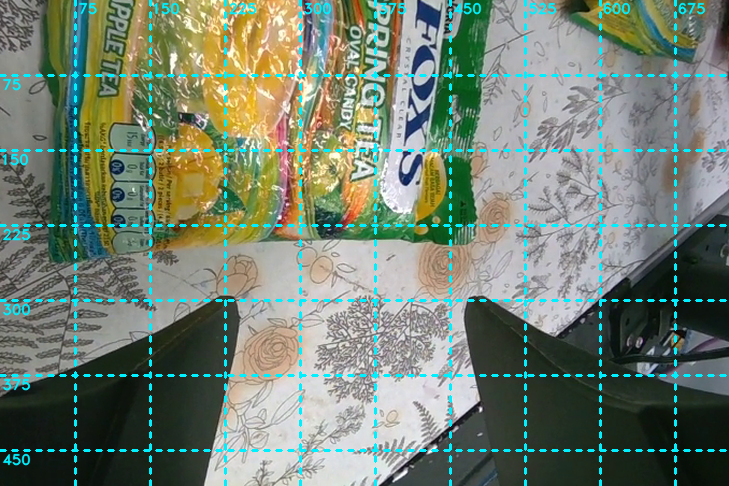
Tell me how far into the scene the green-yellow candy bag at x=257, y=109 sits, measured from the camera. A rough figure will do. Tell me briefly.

The green-yellow candy bag at x=257, y=109 sits about 151 millimetres away.

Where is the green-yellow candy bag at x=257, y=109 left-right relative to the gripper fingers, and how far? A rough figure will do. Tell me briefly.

Around 32 millimetres to the left.

